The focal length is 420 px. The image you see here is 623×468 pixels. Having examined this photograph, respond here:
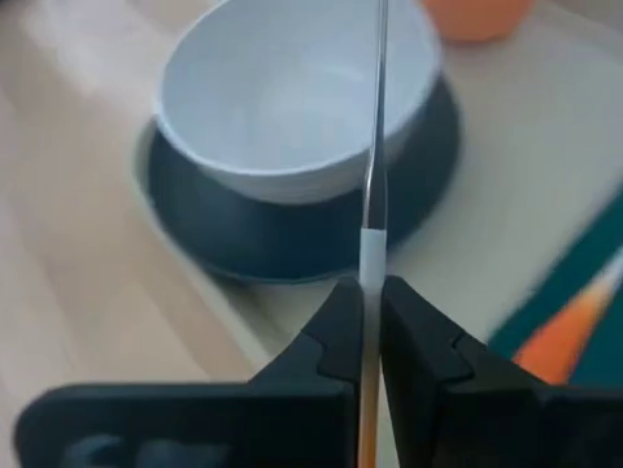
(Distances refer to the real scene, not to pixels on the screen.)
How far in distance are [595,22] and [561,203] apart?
0.160m

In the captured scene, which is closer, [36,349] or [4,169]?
[36,349]

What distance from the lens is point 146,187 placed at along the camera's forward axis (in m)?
0.274

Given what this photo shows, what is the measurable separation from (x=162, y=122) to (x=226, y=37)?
0.274ft

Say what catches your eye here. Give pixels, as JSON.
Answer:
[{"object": "knife", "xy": [377, 148]}]

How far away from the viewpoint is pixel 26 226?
0.310 meters

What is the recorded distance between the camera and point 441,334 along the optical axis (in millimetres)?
73

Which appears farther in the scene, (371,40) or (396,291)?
(371,40)

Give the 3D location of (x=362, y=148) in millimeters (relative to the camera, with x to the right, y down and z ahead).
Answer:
(23, -37, 184)

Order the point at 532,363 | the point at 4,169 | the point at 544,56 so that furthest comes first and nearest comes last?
the point at 4,169, the point at 544,56, the point at 532,363

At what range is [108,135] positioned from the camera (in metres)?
0.337

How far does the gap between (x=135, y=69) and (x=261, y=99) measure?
0.536 feet

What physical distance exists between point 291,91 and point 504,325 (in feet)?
0.634

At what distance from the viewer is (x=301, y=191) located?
20.5 cm

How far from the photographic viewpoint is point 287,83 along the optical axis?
0.281m

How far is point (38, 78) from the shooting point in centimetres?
38.9

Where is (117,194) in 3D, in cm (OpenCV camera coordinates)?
(-13.9, -2.8, 30.7)

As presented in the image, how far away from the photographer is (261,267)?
0.717ft
